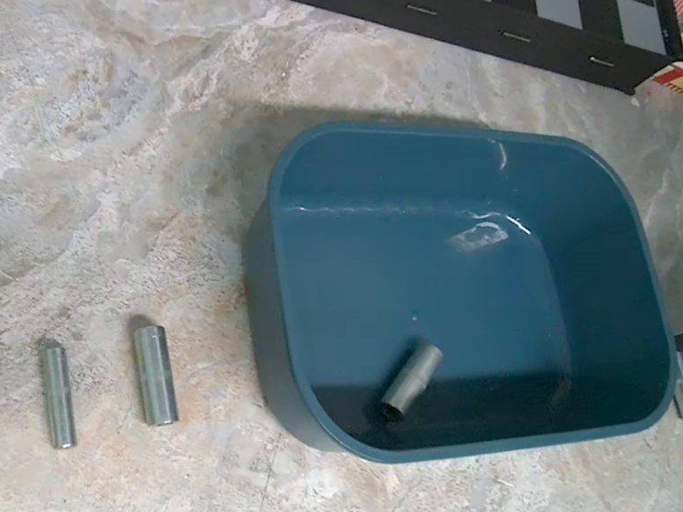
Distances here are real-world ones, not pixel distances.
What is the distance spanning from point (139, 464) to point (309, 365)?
0.364ft

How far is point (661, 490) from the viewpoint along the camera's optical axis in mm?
445

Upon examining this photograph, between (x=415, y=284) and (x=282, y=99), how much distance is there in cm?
13.9

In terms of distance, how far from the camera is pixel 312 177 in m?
0.355

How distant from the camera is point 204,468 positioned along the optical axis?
29.4cm

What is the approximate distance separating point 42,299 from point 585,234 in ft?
1.143

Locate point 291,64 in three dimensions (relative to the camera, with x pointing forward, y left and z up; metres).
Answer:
(0.413, 0.037, 0.116)

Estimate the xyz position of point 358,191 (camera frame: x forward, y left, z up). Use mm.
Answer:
(386, -6, 35)

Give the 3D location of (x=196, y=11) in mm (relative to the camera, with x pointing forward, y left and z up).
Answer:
(389, 95, 144)

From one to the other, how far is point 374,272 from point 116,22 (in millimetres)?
212

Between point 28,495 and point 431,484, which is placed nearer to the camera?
point 28,495

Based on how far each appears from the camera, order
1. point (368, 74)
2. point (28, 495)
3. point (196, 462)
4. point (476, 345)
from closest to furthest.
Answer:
point (28, 495), point (196, 462), point (476, 345), point (368, 74)

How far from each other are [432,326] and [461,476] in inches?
3.39

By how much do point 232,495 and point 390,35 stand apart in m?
0.322

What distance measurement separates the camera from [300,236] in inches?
14.46

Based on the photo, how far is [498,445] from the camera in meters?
0.306

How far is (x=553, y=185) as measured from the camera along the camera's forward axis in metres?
0.441

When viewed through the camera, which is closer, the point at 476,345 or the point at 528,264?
the point at 476,345

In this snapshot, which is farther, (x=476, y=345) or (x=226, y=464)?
(x=476, y=345)

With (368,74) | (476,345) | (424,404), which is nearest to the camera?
(424,404)

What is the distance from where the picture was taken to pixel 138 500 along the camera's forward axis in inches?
10.69

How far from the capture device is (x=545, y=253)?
0.463 metres

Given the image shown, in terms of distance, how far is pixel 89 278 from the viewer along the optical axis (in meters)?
0.296
